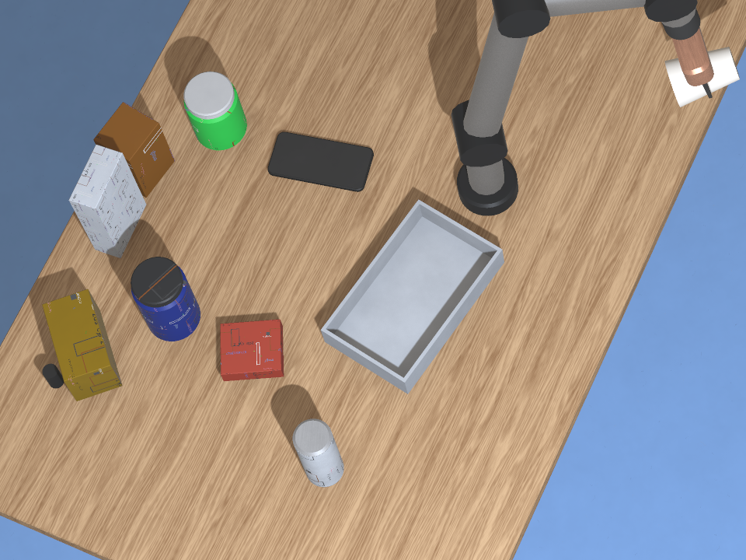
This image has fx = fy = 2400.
Question: Range to the spot at pixel (64, 213) (m)? Return JSON.
Answer: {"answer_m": 4.48}

Question: For this image, determine the depth of the can seen at (318, 453). Answer in m. Return JSON.
Answer: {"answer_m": 3.16}

Question: How far from the camera would you say the box seen at (108, 201) is (m)? Return JSON.
Answer: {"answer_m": 3.34}

Question: is the cylinder seen at (53, 376) closer than 1 metre to the camera
Return JSON.
Answer: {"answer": false}

Question: Taking depth into account, what's the distance between the cylinder seen at (53, 376) and the box seen at (108, 201) (m)? Return JSON.
Answer: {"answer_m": 0.26}

Question: does the camera sit more than 9 metres from the spot at pixel (563, 502)
Return JSON.
Answer: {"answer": false}

Question: How far back from the lens is the spot at pixel (165, 34) (m)? Return JSON.
Answer: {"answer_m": 4.61}

Question: Work out how far the can seen at (318, 453) is from the spot at pixel (91, 142). Answer in m. Return JSON.
Answer: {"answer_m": 1.53}

